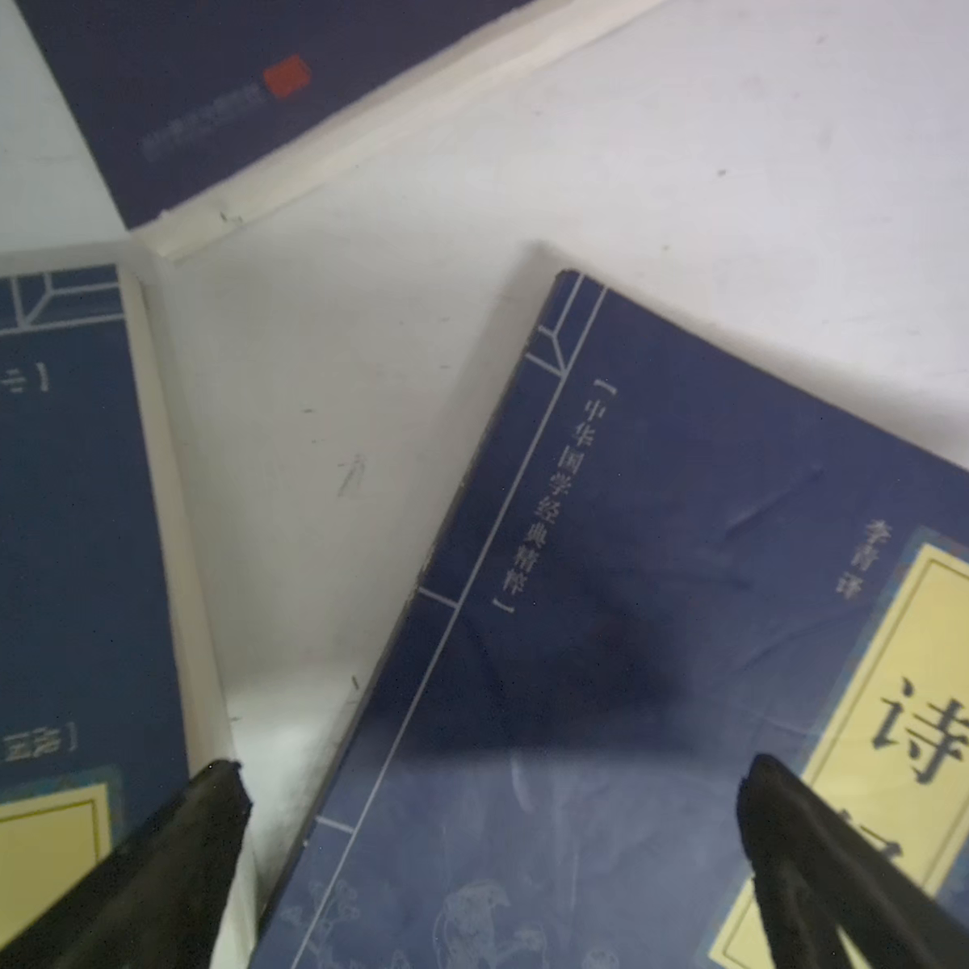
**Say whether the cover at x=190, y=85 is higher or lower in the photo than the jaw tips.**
higher

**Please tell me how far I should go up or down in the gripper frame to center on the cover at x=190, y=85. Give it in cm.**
up: 10.2 centimeters

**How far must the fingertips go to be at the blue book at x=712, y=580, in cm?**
5.7 centimeters

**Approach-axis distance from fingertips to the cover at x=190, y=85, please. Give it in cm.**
5.1 centimeters

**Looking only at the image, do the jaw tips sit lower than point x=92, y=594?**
yes

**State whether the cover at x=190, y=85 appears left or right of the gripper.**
left

